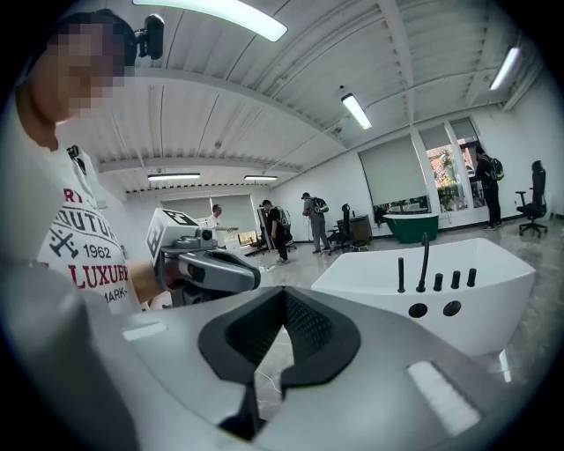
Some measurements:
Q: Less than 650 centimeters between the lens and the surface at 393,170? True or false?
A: True.
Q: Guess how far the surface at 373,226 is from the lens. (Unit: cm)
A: 332.5 centimeters.
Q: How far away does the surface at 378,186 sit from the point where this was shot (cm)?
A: 315.7 centimeters.
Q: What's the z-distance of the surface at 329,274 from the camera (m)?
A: 1.054 meters.
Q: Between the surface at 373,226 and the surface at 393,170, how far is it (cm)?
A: 163.4 centimeters.
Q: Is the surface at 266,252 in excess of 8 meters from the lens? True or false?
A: False.
